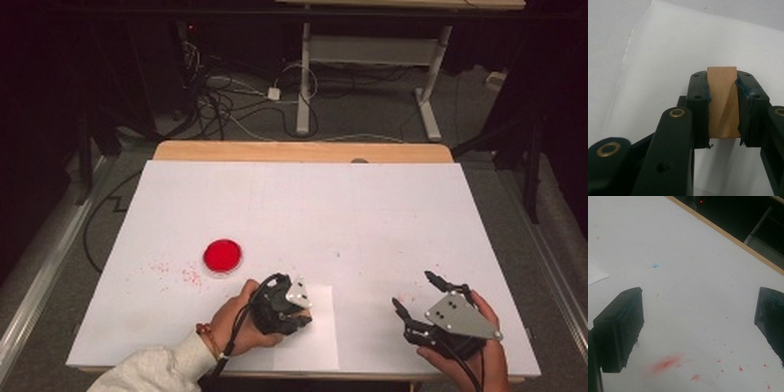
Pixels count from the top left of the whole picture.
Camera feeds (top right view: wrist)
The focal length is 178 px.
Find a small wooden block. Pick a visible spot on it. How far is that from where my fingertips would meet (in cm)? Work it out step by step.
Where the fingertips would meet: at (719, 90), depth ≈ 10.8 cm
Small wooden block: at (723, 101), depth ≈ 9.7 cm
Ahead = object depth − fingertip depth = 9.7 − 10.8 = -1.1 cm
Right of the fingertips ≈ 0.2 cm
Down from the fingertips ≈ 0.7 cm
Straight-line distance = √(ahead² + right² + down²) = √((-1.1)² + 0.2² + 0.7²) = 1.3 cm
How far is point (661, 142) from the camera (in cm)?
6.1
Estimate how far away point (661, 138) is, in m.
0.06
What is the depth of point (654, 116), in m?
0.11
